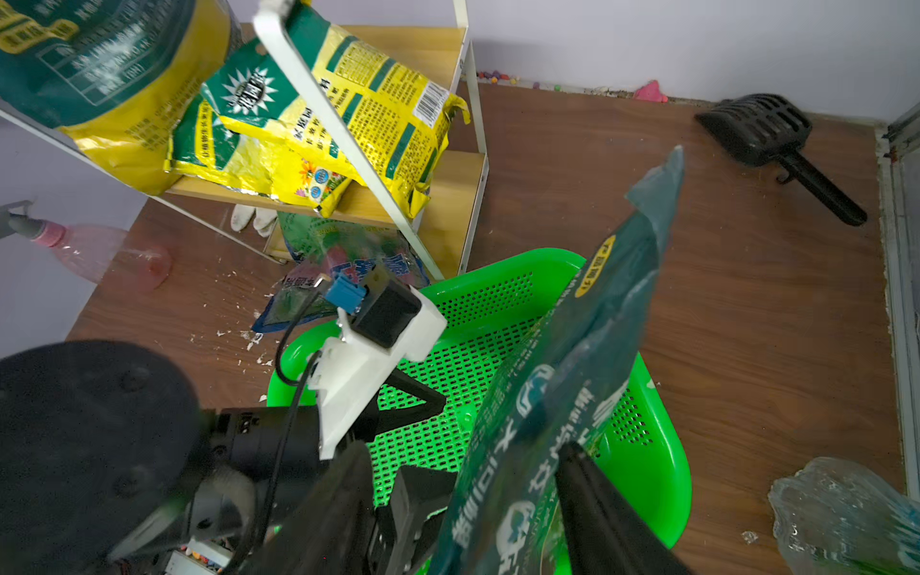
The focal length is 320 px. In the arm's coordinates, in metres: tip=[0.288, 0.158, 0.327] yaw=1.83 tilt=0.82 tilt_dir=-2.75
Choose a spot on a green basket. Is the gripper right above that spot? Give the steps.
Green basket: pixel (493, 300)
Where the gripper would land: (498, 421)
Gap right in the image ≈ 0.001 m
Gap up in the image ≈ 0.120 m
Image right, in the arm's axes = (cos(yaw), sin(yaw)) = (cos(1.83), sin(1.83)) = (-0.256, 0.967)
Image up, in the arm's axes = (-sin(yaw), cos(yaw)) = (-0.967, -0.256)
Move = gap right × image right + gap up × image up = 0.001 × (-0.256, 0.967) + 0.120 × (-0.967, -0.256) = (-0.116, -0.030) m
Goal = tip + move = (0.288, 0.158) + (-0.116, -0.030) = (0.172, 0.128) m
Length of the move = √((-0.116)² + (-0.030)²) = 0.120 m
Lined up (within 0.02 m)? 0.120 ≥ 0.02, so no
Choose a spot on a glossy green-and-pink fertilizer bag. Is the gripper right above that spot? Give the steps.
Glossy green-and-pink fertilizer bag: pixel (496, 534)
Where the gripper would land: (498, 421)
Gap right in the image ≈ 0.009 m
Gap up in the image ≈ -0.015 m
Image right, in the arm's axes = (cos(yaw), sin(yaw)) = (cos(1.83), sin(1.83)) = (-0.256, 0.967)
Image up, in the arm's axes = (-sin(yaw), cos(yaw)) = (-0.967, -0.256)
Move = gap right × image right + gap up × image up = 0.009 × (-0.256, 0.967) + (-0.015) × (-0.967, -0.256) = (0.012, 0.013) m
Goal = tip + move = (0.288, 0.158) + (0.012, 0.013) = (0.300, 0.171) m
Length of the move = √(0.012² + 0.013²) = 0.018 m
Lined up (within 0.02 m)? 0.018 < 0.02, so yes
